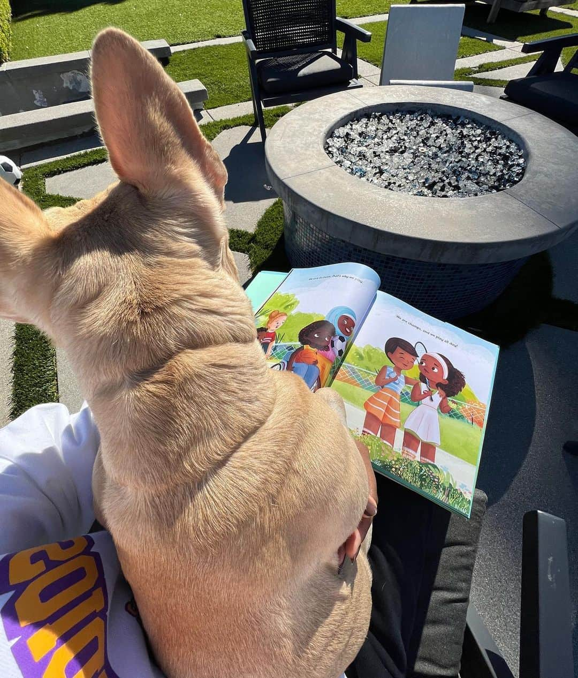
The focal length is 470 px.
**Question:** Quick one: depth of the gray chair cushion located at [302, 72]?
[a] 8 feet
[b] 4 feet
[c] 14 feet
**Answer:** [a]

